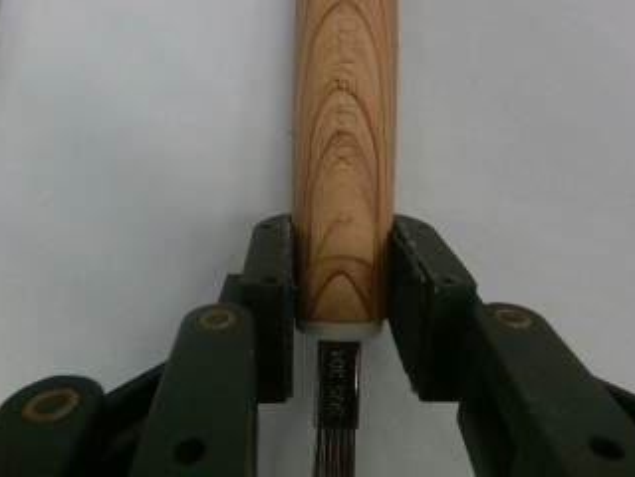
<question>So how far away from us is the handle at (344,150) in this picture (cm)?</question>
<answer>About 8.5 cm</answer>
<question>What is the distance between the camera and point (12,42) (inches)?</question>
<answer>About 4.0 in</answer>
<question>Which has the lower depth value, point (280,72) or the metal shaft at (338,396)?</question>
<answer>The metal shaft at (338,396)</answer>
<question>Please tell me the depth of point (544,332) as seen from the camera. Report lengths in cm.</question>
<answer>About 6.9 cm</answer>
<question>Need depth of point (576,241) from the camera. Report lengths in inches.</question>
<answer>About 4.5 in</answer>
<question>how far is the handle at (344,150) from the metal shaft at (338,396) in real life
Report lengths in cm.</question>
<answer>About 4.9 cm</answer>
